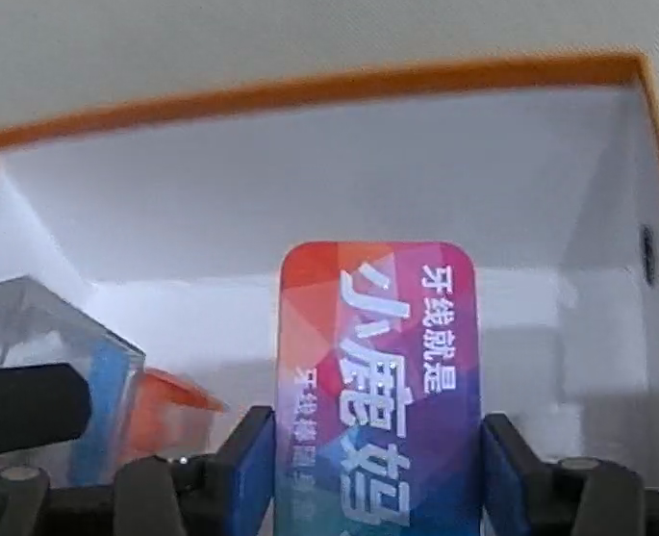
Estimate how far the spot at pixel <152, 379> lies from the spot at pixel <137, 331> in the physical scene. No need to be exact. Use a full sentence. The 3D distance between the spot at pixel <137, 331> and the spot at pixel <152, 379> comes to 3 inches.
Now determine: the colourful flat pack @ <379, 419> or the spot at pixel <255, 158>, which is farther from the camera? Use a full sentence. Of the colourful flat pack @ <379, 419> and the spot at pixel <255, 158>, the one sitting further away is the spot at pixel <255, 158>.
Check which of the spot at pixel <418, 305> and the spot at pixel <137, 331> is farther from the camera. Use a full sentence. When the spot at pixel <418, 305> and the spot at pixel <137, 331> are compared by camera distance, the farther is the spot at pixel <137, 331>.
